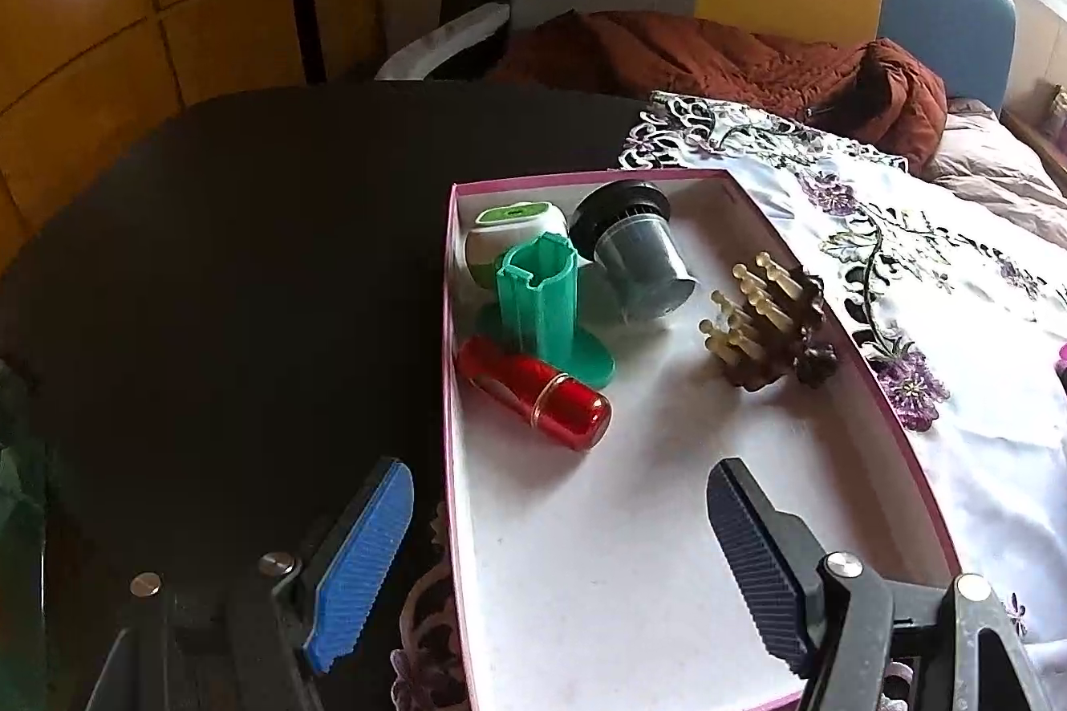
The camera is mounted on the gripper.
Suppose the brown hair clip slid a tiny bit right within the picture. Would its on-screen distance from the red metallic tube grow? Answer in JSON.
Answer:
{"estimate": "yes"}
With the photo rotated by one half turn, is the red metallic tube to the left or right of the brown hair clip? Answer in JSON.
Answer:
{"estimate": "right"}
